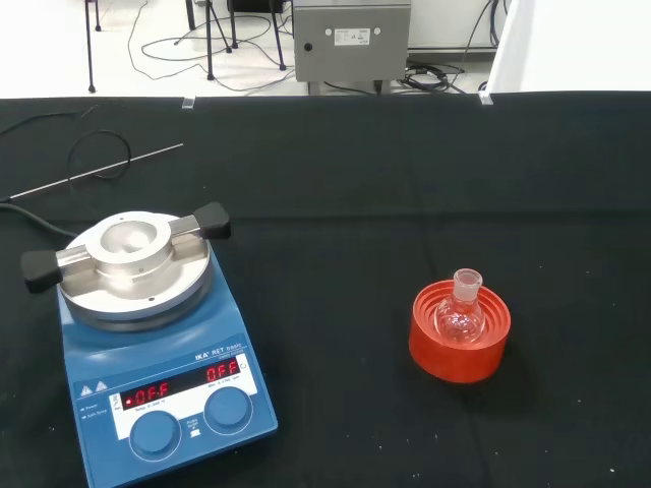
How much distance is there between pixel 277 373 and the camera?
2.014ft

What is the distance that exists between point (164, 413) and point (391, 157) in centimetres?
52.8

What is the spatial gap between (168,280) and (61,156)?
1.429ft

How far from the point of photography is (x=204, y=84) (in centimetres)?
260.4

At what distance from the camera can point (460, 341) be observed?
1.996ft

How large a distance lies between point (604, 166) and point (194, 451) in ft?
2.287

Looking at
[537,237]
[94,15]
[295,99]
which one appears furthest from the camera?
[94,15]

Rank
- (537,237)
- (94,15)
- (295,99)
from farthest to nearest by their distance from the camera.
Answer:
(94,15) → (295,99) → (537,237)

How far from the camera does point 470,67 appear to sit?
2.750 m

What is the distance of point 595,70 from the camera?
1.391 m

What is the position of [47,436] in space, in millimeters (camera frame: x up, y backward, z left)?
(-172, -560, 250)

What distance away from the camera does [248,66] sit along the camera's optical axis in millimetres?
2751

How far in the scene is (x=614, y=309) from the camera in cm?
68.5

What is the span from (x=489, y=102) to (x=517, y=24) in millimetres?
584

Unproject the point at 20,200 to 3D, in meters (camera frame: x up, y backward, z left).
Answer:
(0.058, -0.823, 0.403)

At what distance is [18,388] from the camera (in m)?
0.598

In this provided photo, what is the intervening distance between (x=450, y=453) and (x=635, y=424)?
0.581 feet

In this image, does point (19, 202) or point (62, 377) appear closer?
point (62, 377)

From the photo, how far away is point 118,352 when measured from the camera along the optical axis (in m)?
0.557

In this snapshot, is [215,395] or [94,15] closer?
[215,395]

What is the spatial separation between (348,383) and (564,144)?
55.5 centimetres

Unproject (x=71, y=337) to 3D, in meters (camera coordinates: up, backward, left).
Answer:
(-0.084, -0.567, 0.232)

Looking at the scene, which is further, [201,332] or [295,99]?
[295,99]
